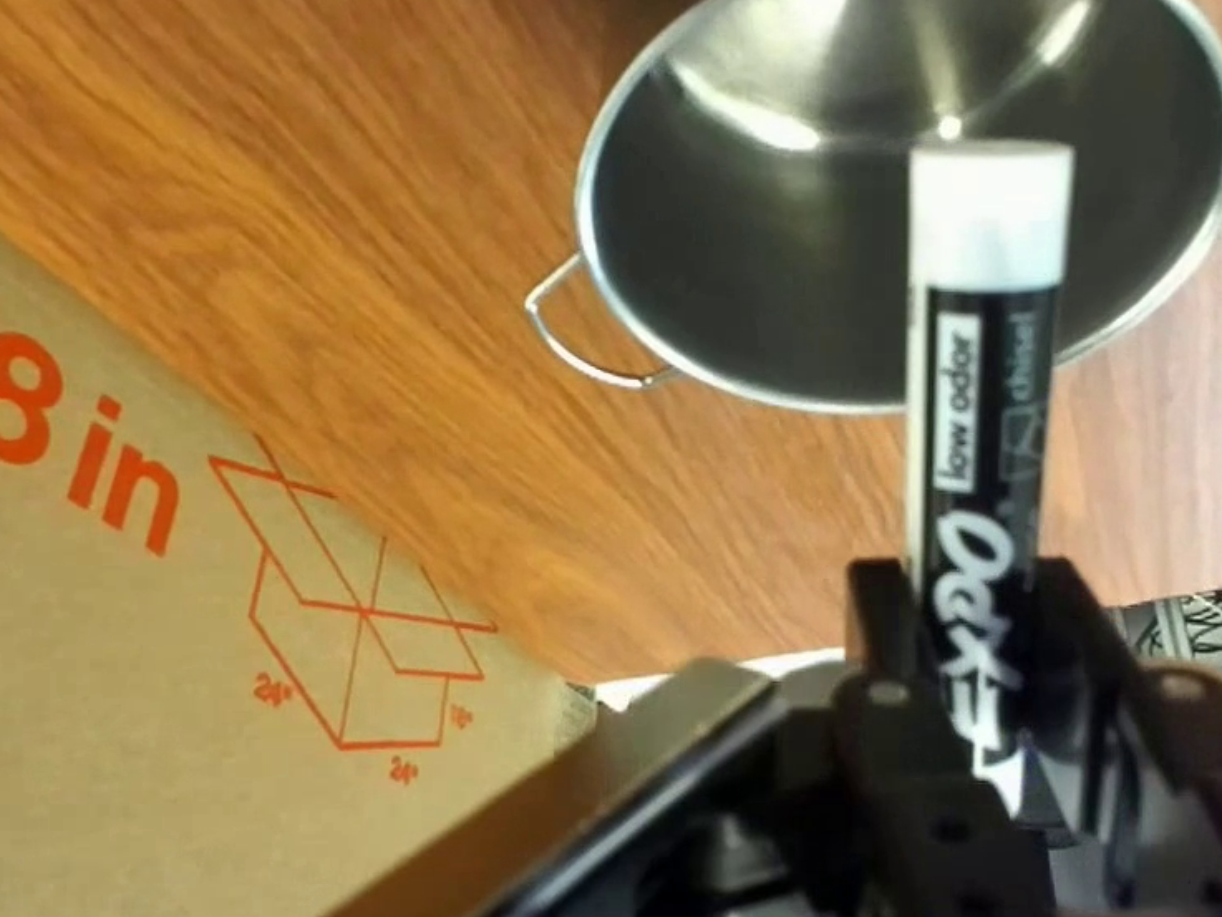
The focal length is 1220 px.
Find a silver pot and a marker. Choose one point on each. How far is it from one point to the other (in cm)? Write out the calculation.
Silver pot: at (902, 37), depth ≈ 21.7 cm
Marker: at (984, 186), depth ≈ 13.4 cm
Gap in the image plane ≈ 4.8 cm
Depth gap = 21.7 - 13.4 = 8.3 cm
Distance = sqrt(gap in the image plane^2 + depth gap^2) = sqrt(4.8^2 + 8.3^2) = 9.6 cm
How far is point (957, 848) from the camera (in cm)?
9.5
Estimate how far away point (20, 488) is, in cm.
28.2
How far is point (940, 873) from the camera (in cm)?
9.2
